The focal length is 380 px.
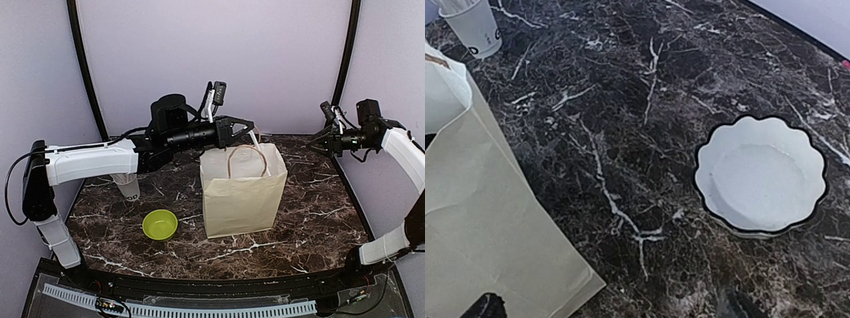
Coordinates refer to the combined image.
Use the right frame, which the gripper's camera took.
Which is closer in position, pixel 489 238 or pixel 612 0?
pixel 489 238

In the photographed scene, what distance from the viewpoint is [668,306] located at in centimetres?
35.2

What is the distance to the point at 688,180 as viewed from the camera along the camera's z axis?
425mm

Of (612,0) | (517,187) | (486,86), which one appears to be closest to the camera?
(517,187)

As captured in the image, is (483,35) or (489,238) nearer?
(489,238)

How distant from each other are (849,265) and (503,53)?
602 millimetres

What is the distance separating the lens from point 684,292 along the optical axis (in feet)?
1.172

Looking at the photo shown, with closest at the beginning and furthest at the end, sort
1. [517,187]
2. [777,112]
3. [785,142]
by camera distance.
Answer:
[517,187]
[785,142]
[777,112]

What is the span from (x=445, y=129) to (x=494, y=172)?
40 mm

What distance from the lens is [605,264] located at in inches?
15.17

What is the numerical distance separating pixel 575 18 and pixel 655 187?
0.374m

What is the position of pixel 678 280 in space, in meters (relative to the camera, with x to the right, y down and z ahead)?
(0.041, 0.121, 0.365)

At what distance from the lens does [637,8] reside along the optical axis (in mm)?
621

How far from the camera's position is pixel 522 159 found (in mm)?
479

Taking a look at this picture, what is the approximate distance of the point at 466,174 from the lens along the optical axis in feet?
0.553

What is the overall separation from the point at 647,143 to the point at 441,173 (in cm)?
32.1

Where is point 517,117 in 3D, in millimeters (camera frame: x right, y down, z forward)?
(-171, -59, 522)

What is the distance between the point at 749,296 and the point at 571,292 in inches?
6.60

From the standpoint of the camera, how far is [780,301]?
0.335 meters

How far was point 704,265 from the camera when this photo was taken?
0.369 meters

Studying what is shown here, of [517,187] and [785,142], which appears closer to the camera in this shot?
[517,187]

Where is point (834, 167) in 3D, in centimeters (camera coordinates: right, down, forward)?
(22.7, 1.4, 39.9)

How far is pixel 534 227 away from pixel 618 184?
210 mm
